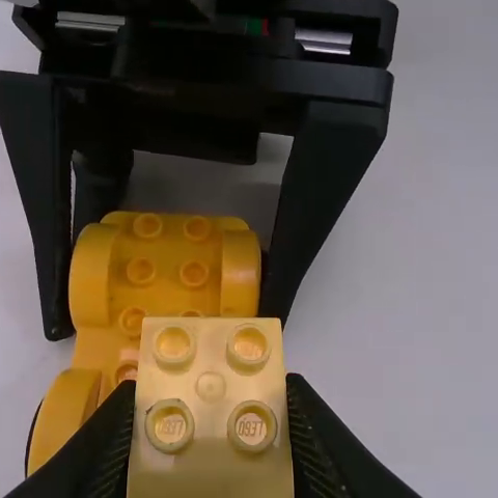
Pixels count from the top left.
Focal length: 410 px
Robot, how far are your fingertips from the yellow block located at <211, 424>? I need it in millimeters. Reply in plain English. Straight-line range from the fingertips to the yellow block located at <211, 424>: 13 millimeters.
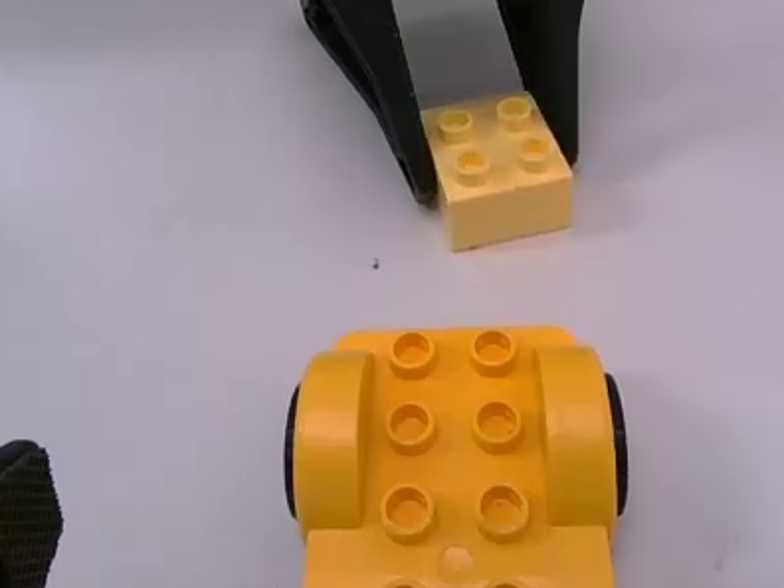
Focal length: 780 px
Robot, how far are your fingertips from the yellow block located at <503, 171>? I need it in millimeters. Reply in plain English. Straight-line range from the fingertips to the yellow block located at <503, 171>: 110 millimeters.
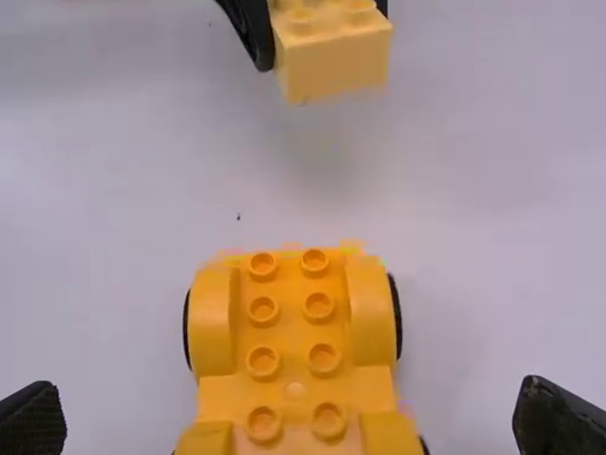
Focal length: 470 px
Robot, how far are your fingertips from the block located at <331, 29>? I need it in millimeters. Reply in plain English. Straight-line range from the fingertips to the block located at <331, 29>: 100 millimeters.
